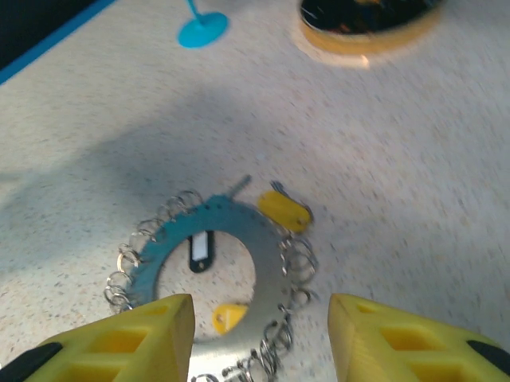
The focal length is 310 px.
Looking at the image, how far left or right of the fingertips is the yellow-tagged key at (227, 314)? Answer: 2.3 centimeters left.
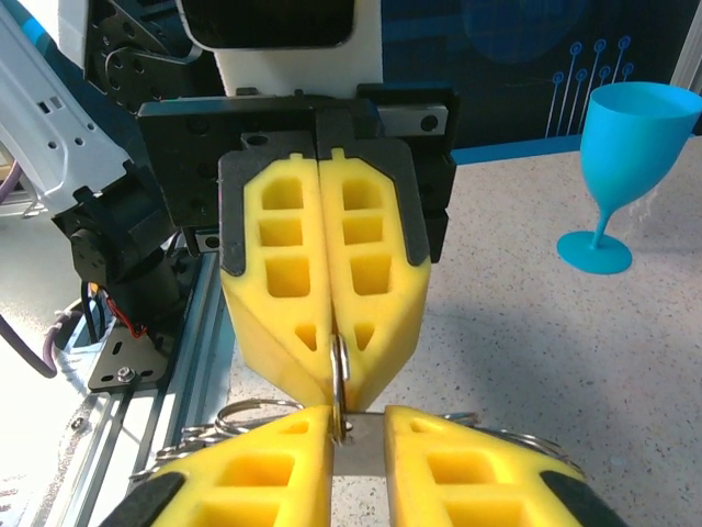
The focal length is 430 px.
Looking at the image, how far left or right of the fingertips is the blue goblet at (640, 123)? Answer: 22.3 centimeters right.
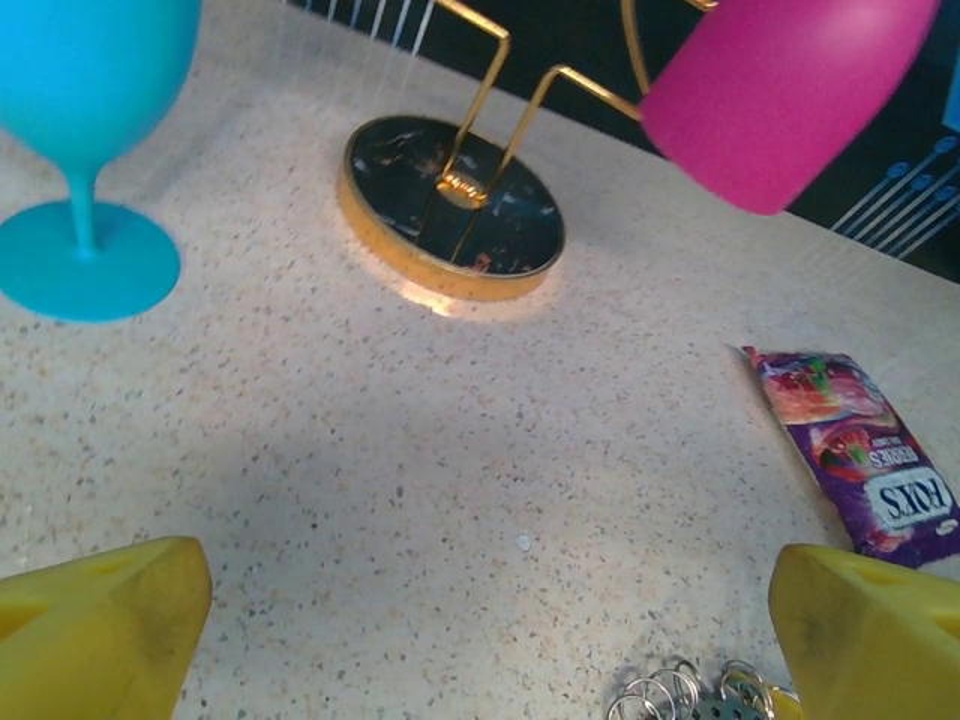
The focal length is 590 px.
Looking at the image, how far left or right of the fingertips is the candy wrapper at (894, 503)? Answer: 25.6 centimeters right.
